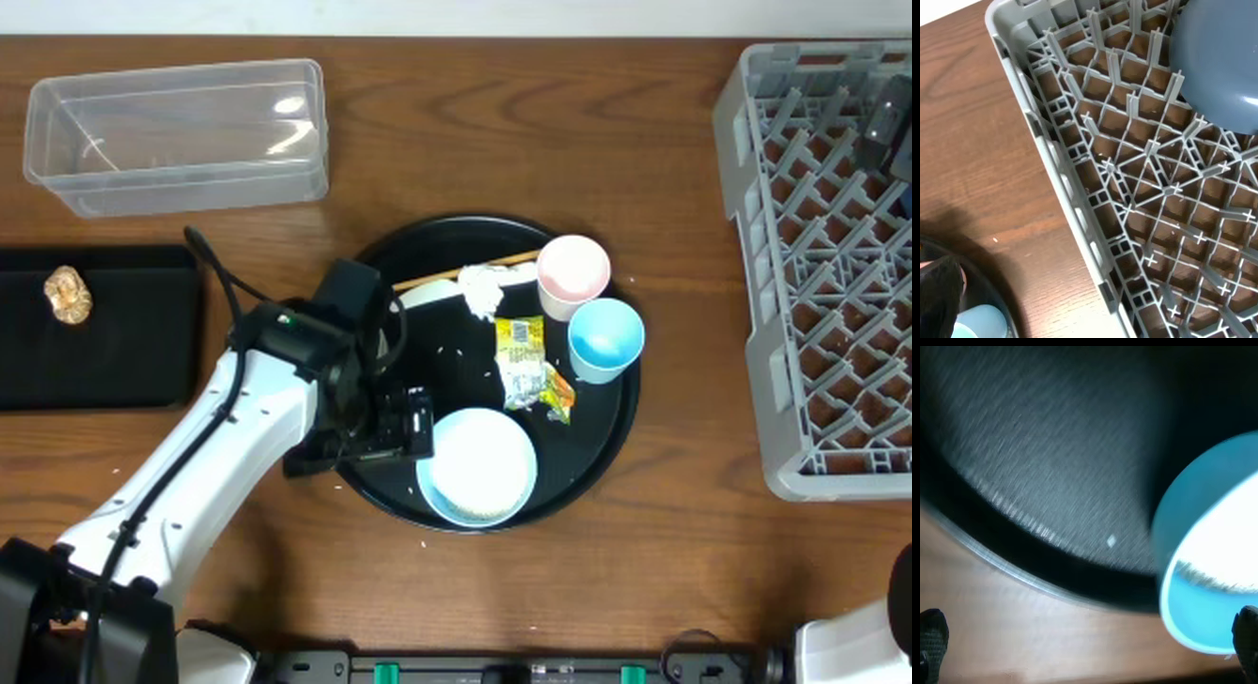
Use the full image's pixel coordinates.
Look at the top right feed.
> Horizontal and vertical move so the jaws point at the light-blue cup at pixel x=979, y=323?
6 inches left, 9 inches down.
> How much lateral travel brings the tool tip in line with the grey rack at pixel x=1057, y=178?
2 inches left.
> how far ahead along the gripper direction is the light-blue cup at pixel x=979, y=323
Approximately 6 inches.
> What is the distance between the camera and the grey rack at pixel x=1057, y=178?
Approximately 12 inches.
